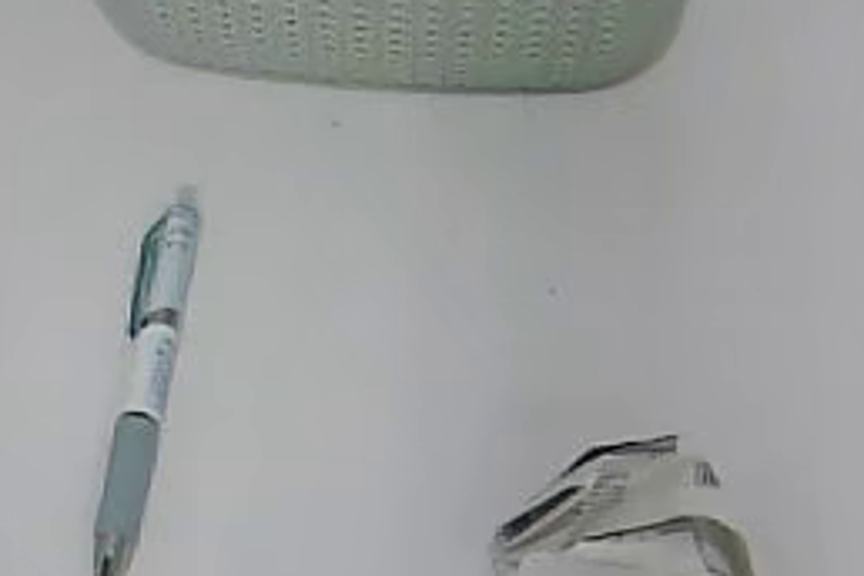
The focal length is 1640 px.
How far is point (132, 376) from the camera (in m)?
0.44
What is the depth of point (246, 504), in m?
0.42
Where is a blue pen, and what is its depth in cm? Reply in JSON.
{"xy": [149, 380], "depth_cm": 43.6}
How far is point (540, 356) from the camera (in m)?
0.45
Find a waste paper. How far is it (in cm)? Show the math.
Location: (621, 540)
Edges: (497, 529), (738, 529)
Span in the image = 738 - 497 = 241 px
Actual span ~ 5.7 cm
Distance from the camera = focal length * actual span / span in the image = 1640 * 5.7 / 241 = 38.8 cm
